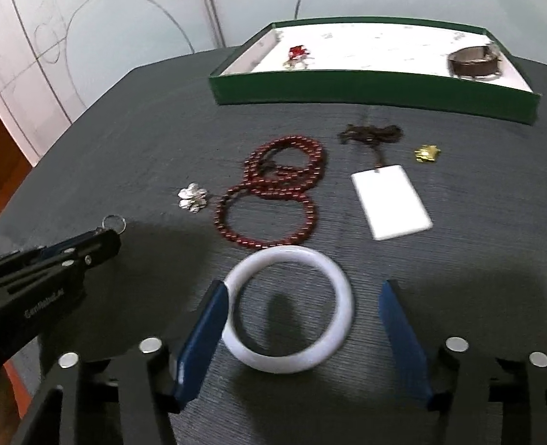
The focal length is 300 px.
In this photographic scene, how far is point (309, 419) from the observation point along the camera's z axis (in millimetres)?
112

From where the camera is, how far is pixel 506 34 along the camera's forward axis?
299 millimetres

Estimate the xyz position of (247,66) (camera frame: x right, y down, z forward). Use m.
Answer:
(-0.038, -0.199, 0.347)

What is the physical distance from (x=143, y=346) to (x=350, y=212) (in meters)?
0.140

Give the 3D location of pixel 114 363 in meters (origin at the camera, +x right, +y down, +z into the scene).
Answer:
(-0.046, 0.040, 0.069)

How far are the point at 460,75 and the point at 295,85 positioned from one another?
18.4 cm

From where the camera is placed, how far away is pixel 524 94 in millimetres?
172

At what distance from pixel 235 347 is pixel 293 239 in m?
0.069

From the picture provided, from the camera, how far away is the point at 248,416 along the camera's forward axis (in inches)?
4.66

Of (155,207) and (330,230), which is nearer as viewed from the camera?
(330,230)

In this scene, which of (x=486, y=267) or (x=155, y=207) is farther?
(x=155, y=207)

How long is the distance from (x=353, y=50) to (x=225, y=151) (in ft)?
0.780

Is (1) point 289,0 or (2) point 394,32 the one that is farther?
(1) point 289,0

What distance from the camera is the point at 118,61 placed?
1.978ft

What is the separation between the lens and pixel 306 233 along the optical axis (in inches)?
6.74

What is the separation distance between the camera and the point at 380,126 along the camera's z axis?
0.225 metres

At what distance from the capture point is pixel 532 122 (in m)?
0.188

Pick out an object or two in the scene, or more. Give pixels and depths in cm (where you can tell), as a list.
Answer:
- red charm [298, 54]: 32.6 cm
- green tray [368, 90]: 23.7 cm
- red bead string [276, 190]
- brown watch [475, 61]
- white bangle [289, 311]
- small gold charm [426, 153]: 19.1 cm
